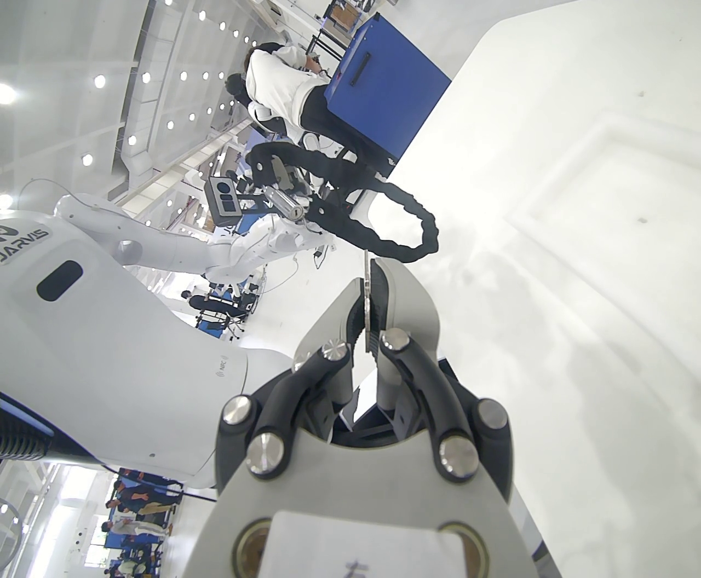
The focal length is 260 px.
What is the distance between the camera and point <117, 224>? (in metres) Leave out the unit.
0.474

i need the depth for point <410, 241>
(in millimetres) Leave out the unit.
558

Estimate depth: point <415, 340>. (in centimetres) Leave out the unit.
9.8

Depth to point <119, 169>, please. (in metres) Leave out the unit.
4.126

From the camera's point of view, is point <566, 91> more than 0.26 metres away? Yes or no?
yes

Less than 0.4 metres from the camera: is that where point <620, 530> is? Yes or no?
yes

